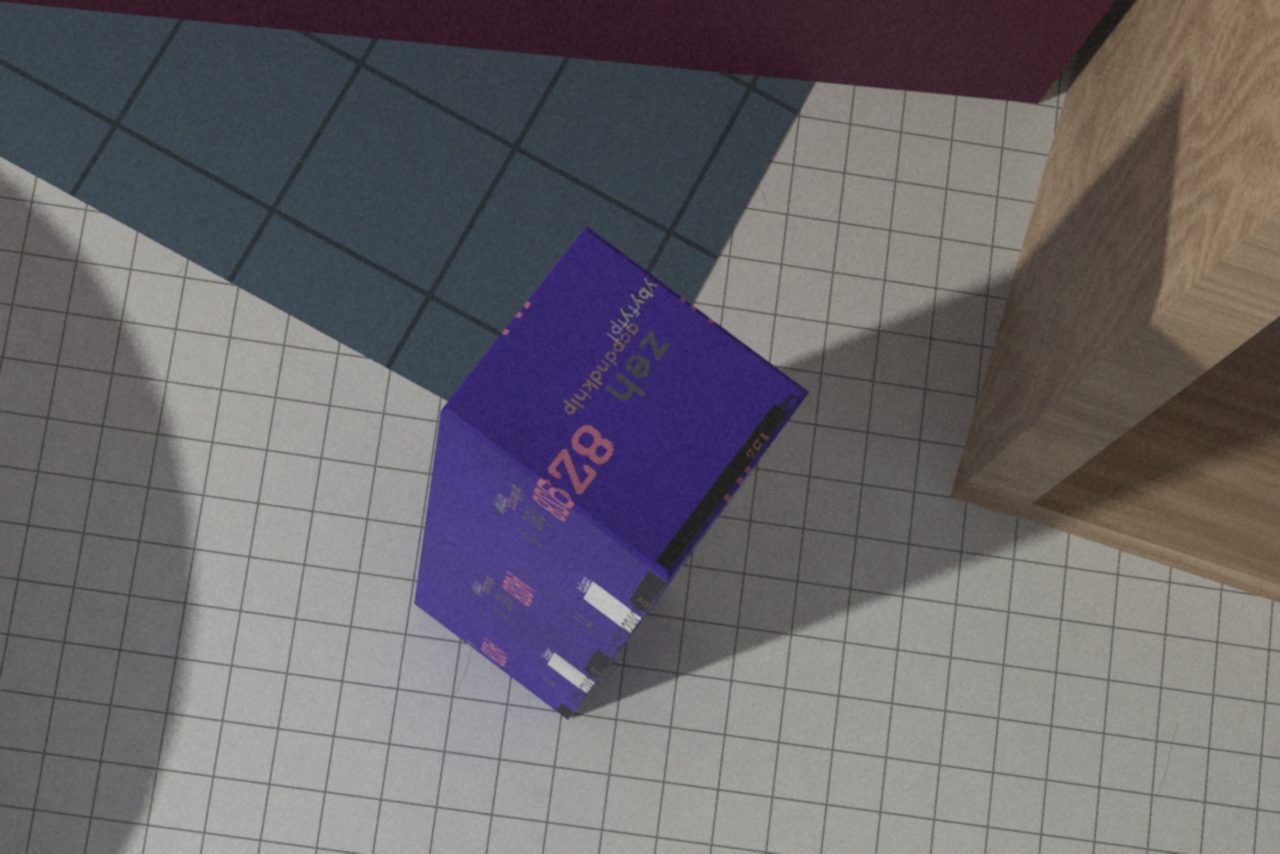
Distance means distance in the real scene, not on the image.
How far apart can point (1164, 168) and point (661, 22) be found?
0.491 feet

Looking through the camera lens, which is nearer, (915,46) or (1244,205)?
(1244,205)

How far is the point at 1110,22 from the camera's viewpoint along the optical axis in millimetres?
603

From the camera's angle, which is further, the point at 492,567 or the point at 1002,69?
the point at 1002,69

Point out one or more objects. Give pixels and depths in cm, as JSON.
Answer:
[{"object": "box", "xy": [588, 468], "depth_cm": 40.1}]

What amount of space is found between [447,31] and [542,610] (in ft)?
0.575

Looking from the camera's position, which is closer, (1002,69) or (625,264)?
(625,264)

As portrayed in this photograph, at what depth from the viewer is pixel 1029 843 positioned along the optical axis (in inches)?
23.39

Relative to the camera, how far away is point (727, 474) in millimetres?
403

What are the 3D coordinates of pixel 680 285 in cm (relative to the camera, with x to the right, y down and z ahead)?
(0.9, -3.3, 61.3)

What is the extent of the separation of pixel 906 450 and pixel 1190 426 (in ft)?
0.212

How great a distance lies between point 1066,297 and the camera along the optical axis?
544 mm

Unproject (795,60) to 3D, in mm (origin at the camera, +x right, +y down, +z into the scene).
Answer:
(36, -85, 615)

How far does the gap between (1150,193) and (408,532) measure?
0.191 metres

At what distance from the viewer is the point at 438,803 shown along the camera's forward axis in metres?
0.582

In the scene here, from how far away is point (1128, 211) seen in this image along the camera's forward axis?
1.666 ft

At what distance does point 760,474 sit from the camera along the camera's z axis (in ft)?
1.988

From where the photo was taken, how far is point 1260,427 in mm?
605
